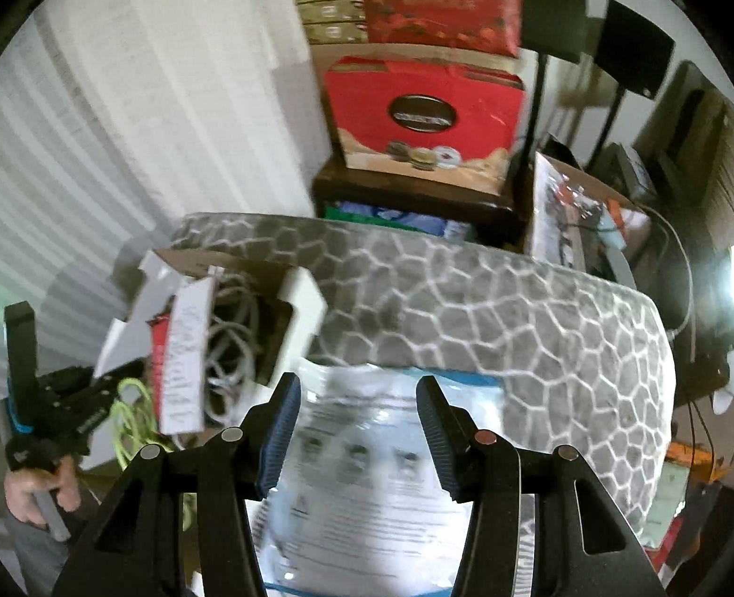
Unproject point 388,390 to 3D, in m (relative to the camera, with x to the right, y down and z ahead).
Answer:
(0.016, 0.067, 0.205)

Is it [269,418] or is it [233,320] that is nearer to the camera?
[269,418]

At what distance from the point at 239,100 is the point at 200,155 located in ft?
0.319

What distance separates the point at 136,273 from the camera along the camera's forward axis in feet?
1.248

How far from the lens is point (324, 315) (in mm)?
240

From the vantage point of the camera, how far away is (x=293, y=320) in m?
0.182

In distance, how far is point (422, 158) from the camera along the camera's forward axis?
1.649 ft

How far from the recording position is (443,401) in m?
0.091

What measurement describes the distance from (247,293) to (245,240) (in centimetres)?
9.7

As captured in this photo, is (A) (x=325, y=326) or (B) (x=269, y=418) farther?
(A) (x=325, y=326)

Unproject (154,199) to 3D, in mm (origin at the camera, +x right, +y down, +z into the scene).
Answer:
(-277, -132, 289)

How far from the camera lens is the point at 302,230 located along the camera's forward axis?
0.922ft

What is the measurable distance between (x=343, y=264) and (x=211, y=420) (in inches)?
6.66

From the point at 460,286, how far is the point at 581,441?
0.568 feet

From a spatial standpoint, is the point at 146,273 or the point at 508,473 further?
the point at 146,273

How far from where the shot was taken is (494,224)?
54.6 centimetres

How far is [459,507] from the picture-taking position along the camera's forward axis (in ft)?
0.496
